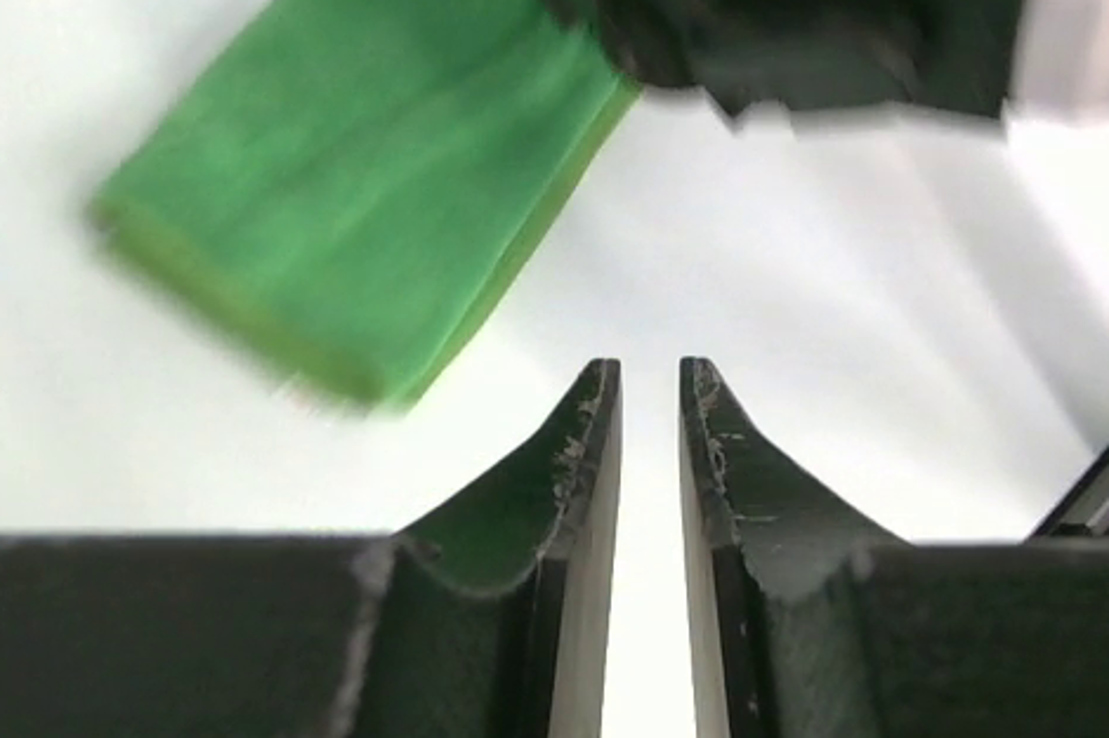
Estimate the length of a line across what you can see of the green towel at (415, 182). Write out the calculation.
True span ≈ 14.6 cm
Opposite edges: (245, 31), (516, 273)
Span in the image = sqrt((516 - 245)^2 + (273 - 31)^2) = 363 px
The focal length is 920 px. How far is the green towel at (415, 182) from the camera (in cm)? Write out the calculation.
Distance = focal length * true span / span in the image = 920 * 14.6 / 363 = 37.0 cm
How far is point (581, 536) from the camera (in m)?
0.08
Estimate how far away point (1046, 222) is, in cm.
54.3
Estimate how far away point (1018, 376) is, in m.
0.51
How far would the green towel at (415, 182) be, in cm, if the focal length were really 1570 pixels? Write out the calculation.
Distance = focal length * true span / span in the image = 1570 * 14.6 / 363 = 63.1 cm
